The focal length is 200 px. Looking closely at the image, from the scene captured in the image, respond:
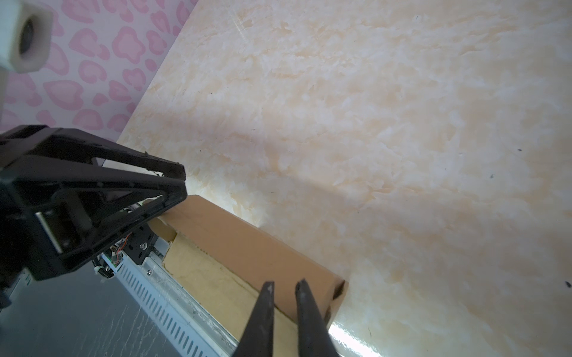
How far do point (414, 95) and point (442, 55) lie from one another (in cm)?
7.4

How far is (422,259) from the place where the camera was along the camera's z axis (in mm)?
242

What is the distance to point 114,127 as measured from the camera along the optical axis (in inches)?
24.89

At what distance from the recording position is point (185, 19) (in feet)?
2.319

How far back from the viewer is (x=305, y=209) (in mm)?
312

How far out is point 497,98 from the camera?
26.3 centimetres

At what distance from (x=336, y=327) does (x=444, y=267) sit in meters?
0.145

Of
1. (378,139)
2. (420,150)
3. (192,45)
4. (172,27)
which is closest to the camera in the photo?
(420,150)

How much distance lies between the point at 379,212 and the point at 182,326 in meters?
0.352

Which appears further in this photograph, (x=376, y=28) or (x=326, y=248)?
(x=376, y=28)

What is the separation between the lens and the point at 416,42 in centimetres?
32.7

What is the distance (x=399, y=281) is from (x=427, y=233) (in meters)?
0.065

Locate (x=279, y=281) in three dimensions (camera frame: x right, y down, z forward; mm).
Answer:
(-2, 60, 125)

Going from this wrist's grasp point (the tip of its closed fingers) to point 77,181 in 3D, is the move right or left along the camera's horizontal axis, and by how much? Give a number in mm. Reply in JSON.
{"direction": "left", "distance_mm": 112}

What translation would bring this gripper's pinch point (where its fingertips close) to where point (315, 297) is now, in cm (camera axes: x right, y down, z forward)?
(1.8, 1.4, 2.3)

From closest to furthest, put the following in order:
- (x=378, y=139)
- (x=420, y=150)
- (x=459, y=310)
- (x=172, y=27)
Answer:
(x=459, y=310)
(x=420, y=150)
(x=378, y=139)
(x=172, y=27)

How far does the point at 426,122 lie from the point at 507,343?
24.5cm

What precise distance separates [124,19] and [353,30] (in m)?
0.647

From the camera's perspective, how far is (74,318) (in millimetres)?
418

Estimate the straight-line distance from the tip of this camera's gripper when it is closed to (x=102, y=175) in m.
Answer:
0.121

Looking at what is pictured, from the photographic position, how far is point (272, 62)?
435mm

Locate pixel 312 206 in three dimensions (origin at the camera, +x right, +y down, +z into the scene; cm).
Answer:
(4.4, 3.9, 31.0)

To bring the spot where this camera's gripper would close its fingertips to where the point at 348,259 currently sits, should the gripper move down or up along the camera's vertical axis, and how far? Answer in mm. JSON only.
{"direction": "down", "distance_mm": 51}

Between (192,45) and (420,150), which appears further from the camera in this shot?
(192,45)

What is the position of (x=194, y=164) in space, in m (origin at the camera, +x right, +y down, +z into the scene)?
(-0.190, -0.031, 0.429)

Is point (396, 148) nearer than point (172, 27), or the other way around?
point (396, 148)

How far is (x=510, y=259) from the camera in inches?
8.43
